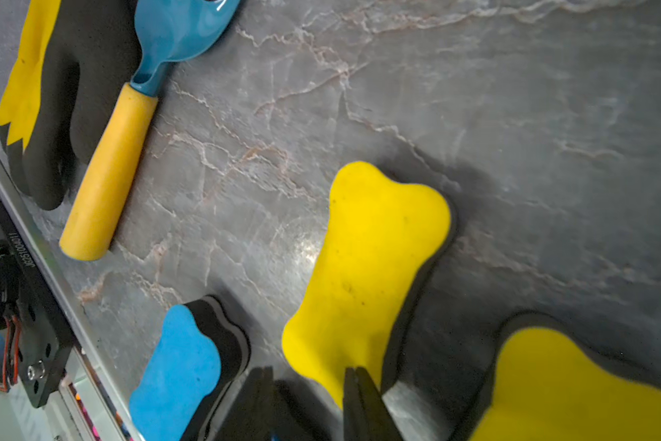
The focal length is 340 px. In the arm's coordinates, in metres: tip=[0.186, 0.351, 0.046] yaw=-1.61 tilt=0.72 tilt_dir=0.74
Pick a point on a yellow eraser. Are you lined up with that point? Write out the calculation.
Yellow eraser: at (373, 279)
Where the gripper would land if it went straight down: (327, 371)
Gap right in the picture ≈ 0.015 m
Gap up in the picture ≈ 0.029 m
Picture right, in the arm's axes = (cos(yaw), sin(yaw)) = (cos(-1.61), sin(-1.61)) = (-0.039, -0.999)
Picture up, in the arm's axes = (-sin(yaw), cos(yaw)) = (0.999, -0.039)
Move = gap right × picture right + gap up × picture up = 0.015 × (-0.039, -0.999) + 0.029 × (0.999, -0.039) = (0.028, -0.016) m
New position = tip + move = (0.186, 0.351) + (0.028, -0.016) = (0.214, 0.335) m
Length of the move = √(0.028² + (-0.016)²) = 0.032 m
Lined up (within 0.02 m)? 0.032 ≥ 0.02, so no
